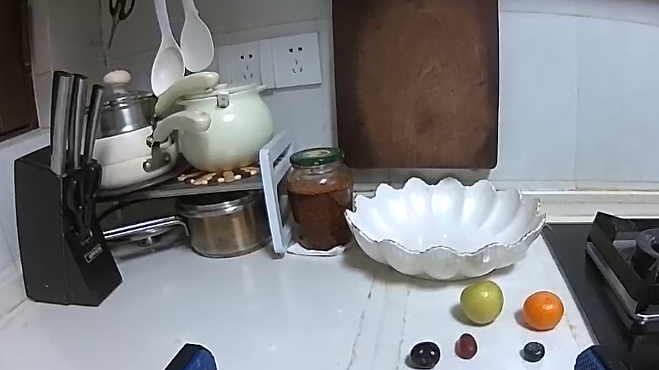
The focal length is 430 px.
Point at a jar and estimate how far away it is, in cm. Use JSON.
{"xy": [319, 196], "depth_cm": 61.9}
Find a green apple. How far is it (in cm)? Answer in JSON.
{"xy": [480, 302], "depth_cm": 45.1}
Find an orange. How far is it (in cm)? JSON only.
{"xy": [542, 309], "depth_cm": 43.8}
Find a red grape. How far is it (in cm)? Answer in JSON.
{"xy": [466, 344], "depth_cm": 41.5}
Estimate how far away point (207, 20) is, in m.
0.679
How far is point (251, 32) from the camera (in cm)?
68.4
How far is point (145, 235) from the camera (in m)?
0.629
